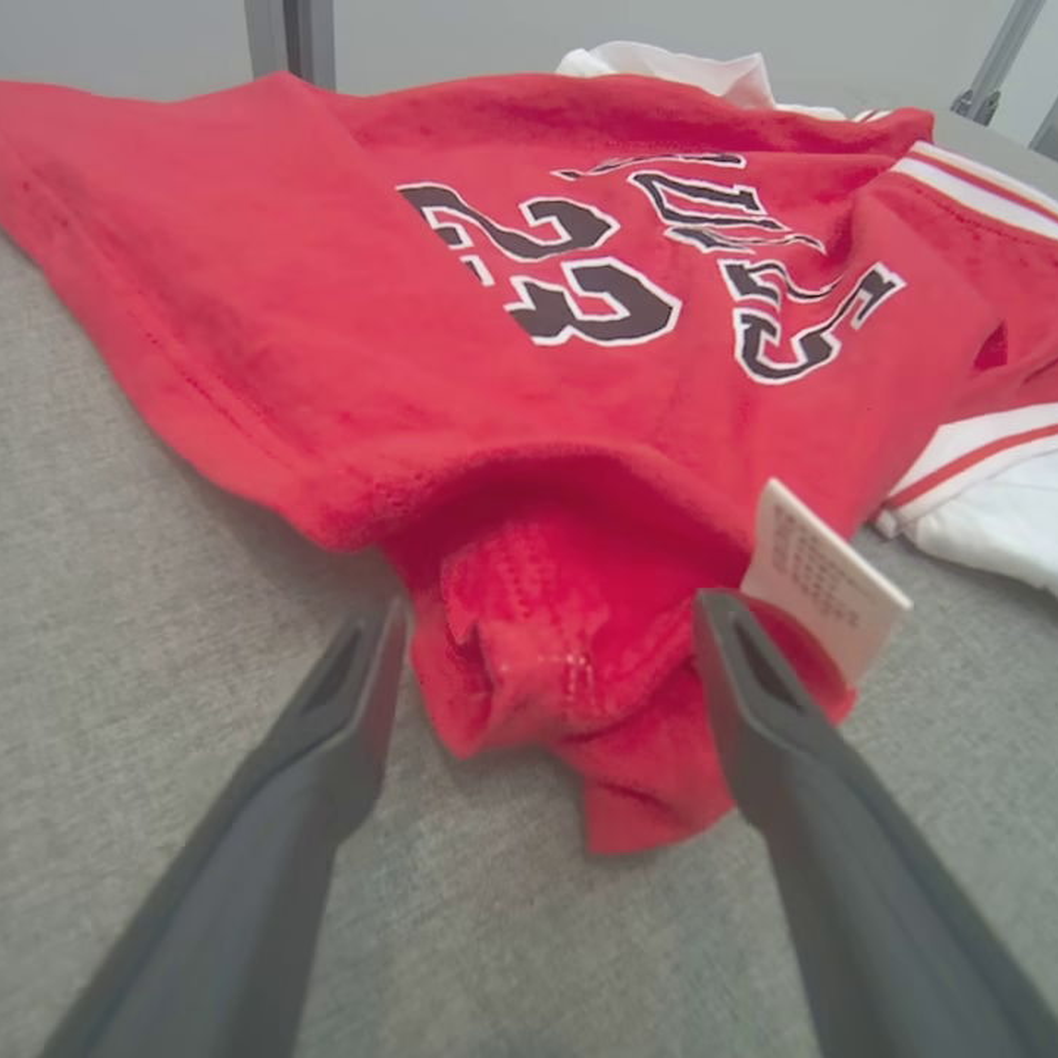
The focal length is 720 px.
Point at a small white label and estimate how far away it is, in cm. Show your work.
Position in the image: (828, 582)
Opposite edges: (757, 533), (883, 647)
Apparent size = √((883 - 757)² + (647 - 533)²) = 170 px
Physical size ≈ 2.4 cm
Depth = focal length · physical size / apparent size = 720 · 2.4 / 170 = 10.2 cm
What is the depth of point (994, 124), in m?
1.078
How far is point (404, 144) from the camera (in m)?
0.257
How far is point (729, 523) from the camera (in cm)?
11.7
